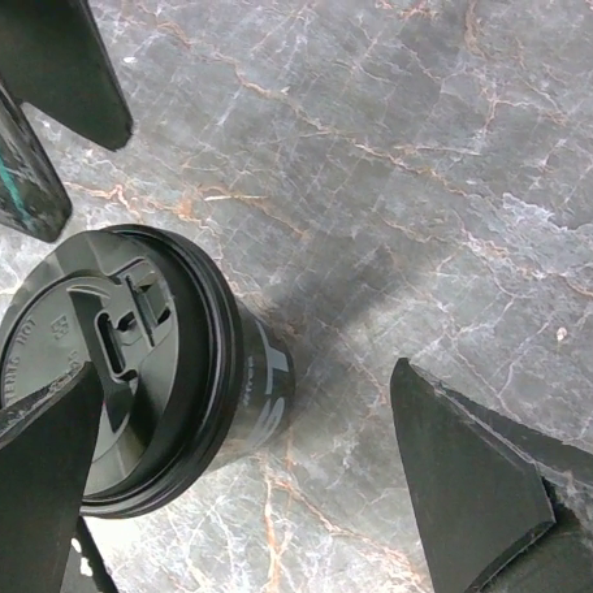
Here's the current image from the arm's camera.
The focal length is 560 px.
How far would my fingertips travel in a straight line to get to the lid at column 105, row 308, in inches? Digits only.
1.9
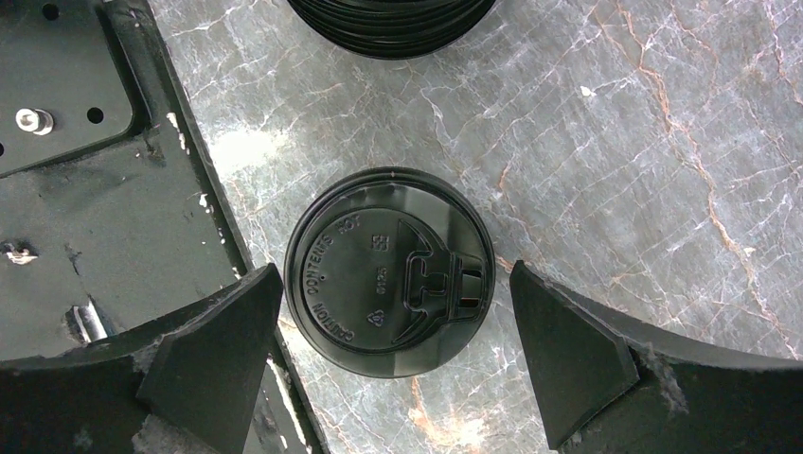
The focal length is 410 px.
How far would my fingertips travel in a straight line to get to the round black plastic lid at column 388, row 262, in inches? Digits only.
0.2
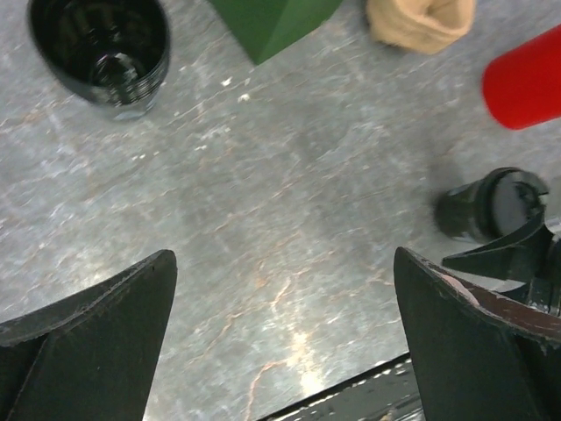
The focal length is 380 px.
How far would my fingertips travel in a straight line to get to the cup at column 102, row 39, in inches? Digits only.
10.7
